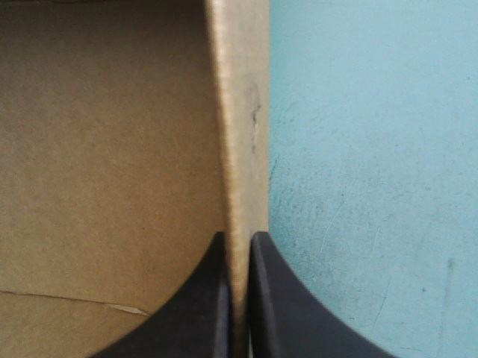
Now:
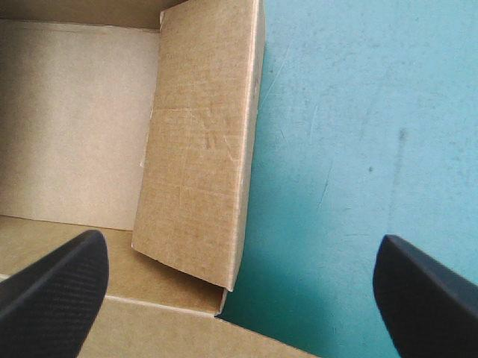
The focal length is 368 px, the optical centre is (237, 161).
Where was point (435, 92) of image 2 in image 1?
[477, 232]
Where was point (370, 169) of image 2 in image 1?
[423, 289]
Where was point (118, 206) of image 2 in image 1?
hidden
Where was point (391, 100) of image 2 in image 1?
[441, 233]
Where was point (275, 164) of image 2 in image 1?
[340, 272]
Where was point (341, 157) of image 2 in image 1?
[398, 275]
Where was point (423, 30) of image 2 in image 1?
[466, 183]
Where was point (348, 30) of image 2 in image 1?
[405, 173]
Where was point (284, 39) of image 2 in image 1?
[354, 173]
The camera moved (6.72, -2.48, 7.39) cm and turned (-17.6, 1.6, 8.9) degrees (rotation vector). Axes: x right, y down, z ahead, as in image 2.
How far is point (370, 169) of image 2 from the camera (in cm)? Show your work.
Same point in image 1: (423, 289)
Lens distortion: small
With the camera's turn undone = (423, 289) rotated by (17.6, -1.6, -8.9) degrees = (410, 143)
Disparity in x = 410 - 370 = 40 px
Pixels from centre = 410 - 237 = 173 px
Depth = (focal length * move right - pixels from centre * move ahead) / disparity = (368 * 6.72 - 173 * 7.39) / 40 = (2472.96 - 1278.47) / 40 = 1194.49 / 40 = 29.9 cm
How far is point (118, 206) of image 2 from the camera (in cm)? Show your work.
Same point in image 1: hidden, so can't triangulate
Estimated depth ~ 32.1 cm
